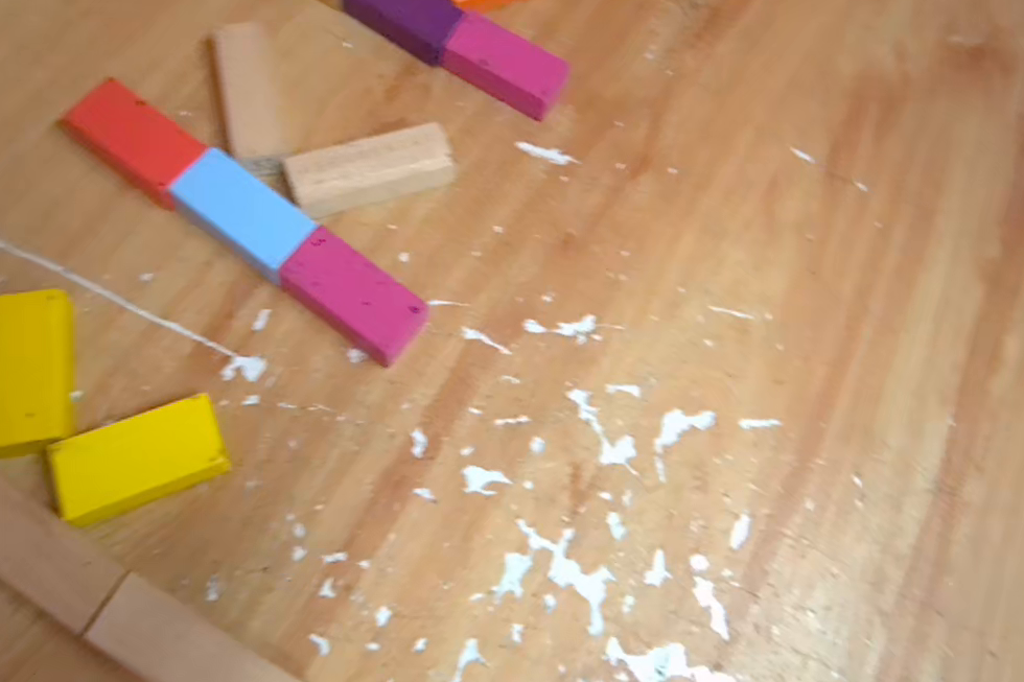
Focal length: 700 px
Measured from the camera, the farther of the pale diagonal block at x=249, y=89 and the pale wood stem at x=26, y=537 is the pale diagonal block.
The span of the yellow block at x=138, y=457 from edge to edge is 0.032 m.
The distance from the camera to the yellow block at x=138, y=457 comes out to 0.262 m.
